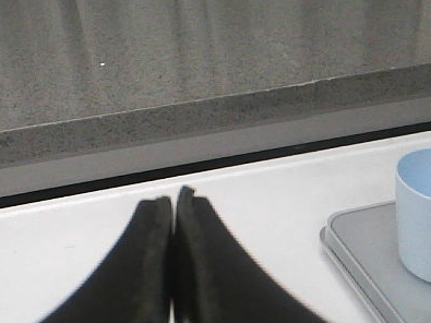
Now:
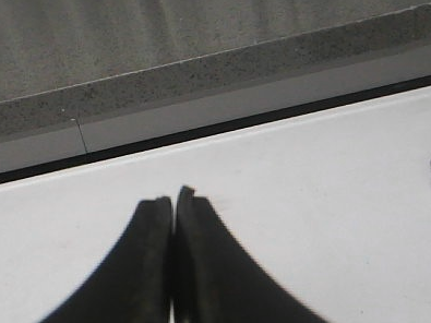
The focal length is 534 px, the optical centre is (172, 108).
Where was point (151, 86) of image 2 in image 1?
[68, 137]
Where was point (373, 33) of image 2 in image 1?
[279, 101]
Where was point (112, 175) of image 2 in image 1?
[23, 224]
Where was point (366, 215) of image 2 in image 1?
hidden
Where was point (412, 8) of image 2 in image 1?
[314, 82]
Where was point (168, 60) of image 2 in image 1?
[87, 113]
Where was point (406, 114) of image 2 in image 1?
[303, 177]
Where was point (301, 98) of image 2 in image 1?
[211, 155]
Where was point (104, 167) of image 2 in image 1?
[14, 214]
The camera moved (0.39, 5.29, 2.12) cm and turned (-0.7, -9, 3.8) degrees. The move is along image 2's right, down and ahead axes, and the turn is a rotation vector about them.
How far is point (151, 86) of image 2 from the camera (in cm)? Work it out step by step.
In image 1: (68, 137)
Lens distortion: small
With the camera's turn undone = (68, 137) rotated by (0.7, 9, -3.8) degrees = (155, 134)
Shift in y = 134 - 86 = 48 px
Pixels from centre = 134 - 108 = 26 px
Depth = (focal length · move down - pixels from centre · move ahead) / shift = (534 · 5.29 - 26 · 2.12) / 48 = (2824.86 - 55.12) / 48 = 2769.74 / 48 = 57.7 cm
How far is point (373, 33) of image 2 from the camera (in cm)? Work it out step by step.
In image 1: (279, 101)
Lens distortion: small
With the camera's turn undone = (279, 101) rotated by (0.7, 9, -3.8) degrees = (369, 84)
Shift in y = 84 - 33 = 51 px
Pixels from centre = 84 - 108 = -24 px
Depth = (focal length · move down - pixels from centre · move ahead) / shift = (534 · 5.29 - (-24) · 2.12) / 51 = (2824.86 - (-50.88)) / 51 = 2875.74 / 51 = 56.4 cm
